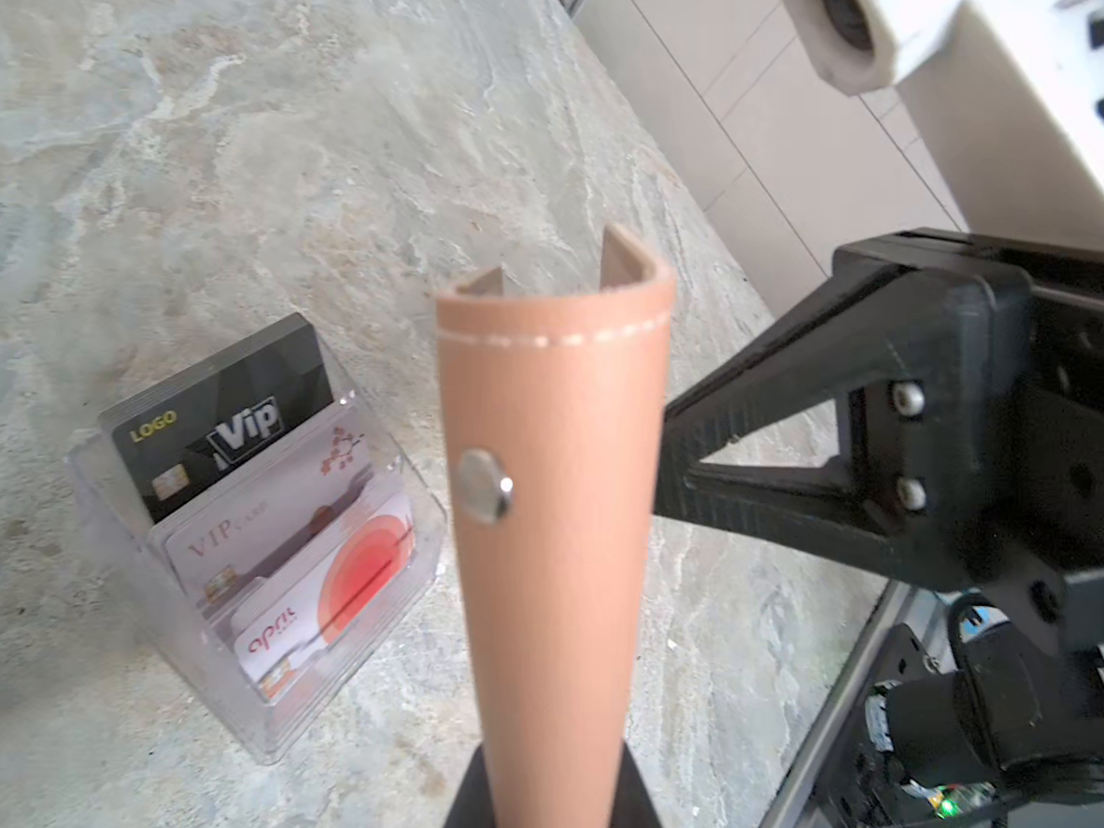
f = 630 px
the pink VIP credit card at (273, 503) distance to camera: 23.9 cm.
the black VIP card at (229, 406) distance to camera: 23.1 cm.
range the pink VIP credit card at (273, 503) to the black VIP card at (229, 406): 3.8 cm.
gripper opening for the black VIP card at (229, 406): 3.8 cm.
